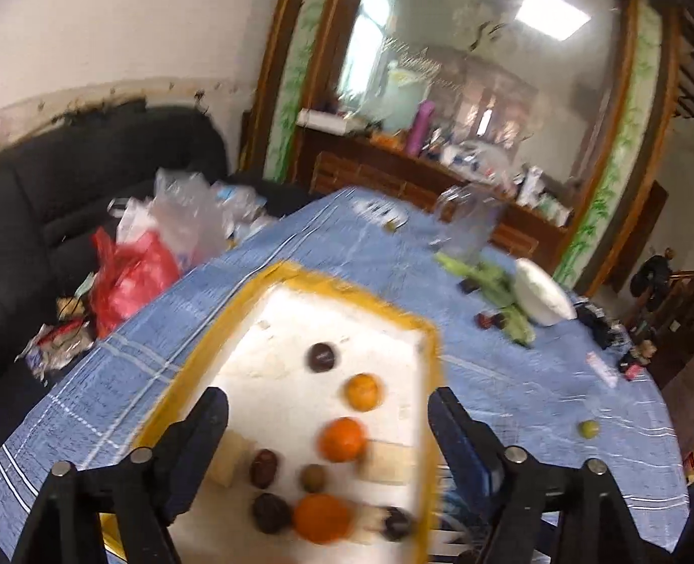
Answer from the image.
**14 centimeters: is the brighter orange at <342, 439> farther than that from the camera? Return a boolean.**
True

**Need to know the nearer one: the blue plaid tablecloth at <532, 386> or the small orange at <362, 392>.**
The small orange

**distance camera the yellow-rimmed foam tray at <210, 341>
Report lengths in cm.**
21.5 centimeters

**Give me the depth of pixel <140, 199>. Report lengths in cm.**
77.4 centimeters

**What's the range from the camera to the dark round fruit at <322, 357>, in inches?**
10.4 inches

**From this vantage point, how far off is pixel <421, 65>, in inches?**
43.2 inches

